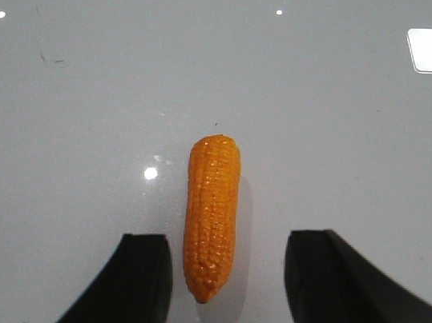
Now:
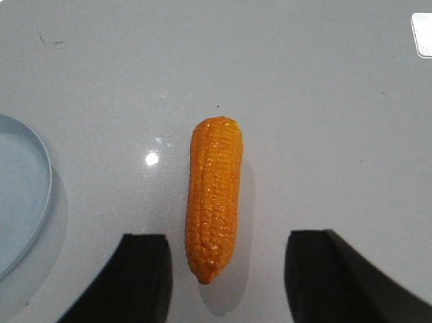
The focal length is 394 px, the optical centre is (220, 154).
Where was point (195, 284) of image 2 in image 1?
[193, 303]
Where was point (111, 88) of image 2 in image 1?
[110, 106]
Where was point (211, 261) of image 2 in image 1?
[209, 280]
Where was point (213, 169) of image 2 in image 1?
[211, 188]
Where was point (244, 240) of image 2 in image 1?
[242, 258]
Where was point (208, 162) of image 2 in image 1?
[206, 180]
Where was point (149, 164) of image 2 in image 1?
[148, 182]
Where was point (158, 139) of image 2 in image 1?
[156, 157]
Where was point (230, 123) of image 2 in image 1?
[228, 141]
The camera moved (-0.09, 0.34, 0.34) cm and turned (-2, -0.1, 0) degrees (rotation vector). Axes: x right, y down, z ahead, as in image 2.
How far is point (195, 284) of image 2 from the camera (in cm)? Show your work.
In image 1: (193, 303)
Lens distortion: small
Without the rotation = (193, 303) rotated by (2, 0.1, 0) degrees = (194, 287)
Disparity in y = 287 − 284 = 3 px, too small to triangulate
Depth ≈ 30.1 cm
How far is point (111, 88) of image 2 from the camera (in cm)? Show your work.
In image 1: (110, 106)
Lens distortion: small
Without the rotation = (110, 106) rotated by (2, 0.1, 0) degrees = (110, 92)
Disparity in y = 92 − 88 = 4 px, too small to triangulate
Depth ≈ 40.4 cm
